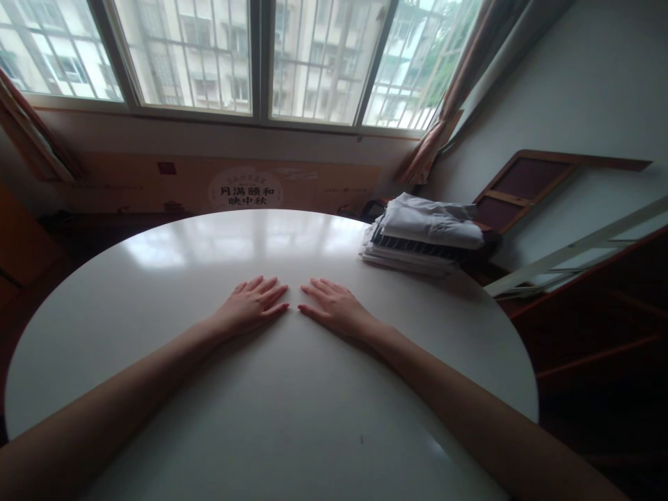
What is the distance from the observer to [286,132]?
1342 millimetres

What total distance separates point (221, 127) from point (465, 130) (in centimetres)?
160.5

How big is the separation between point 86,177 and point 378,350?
1736mm

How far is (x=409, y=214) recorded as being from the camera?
48.6 centimetres

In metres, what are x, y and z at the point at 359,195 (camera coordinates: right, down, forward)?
(0.196, -0.597, 1.891)

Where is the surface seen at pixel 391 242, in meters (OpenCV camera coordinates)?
(0.116, -0.023, 0.489)

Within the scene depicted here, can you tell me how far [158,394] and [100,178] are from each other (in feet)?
5.250

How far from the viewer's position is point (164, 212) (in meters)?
1.390

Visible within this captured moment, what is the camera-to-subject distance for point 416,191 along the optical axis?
2.012 m

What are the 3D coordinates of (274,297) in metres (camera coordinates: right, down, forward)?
(-0.097, 0.103, 0.349)

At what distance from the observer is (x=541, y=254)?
4.822 feet

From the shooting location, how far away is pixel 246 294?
0.333 m

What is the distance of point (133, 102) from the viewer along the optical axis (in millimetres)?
936

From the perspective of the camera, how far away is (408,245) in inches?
18.89

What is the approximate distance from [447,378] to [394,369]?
5.5 centimetres

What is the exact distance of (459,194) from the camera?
1.715m

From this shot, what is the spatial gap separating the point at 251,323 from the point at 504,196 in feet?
5.882

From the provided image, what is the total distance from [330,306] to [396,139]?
178.5cm
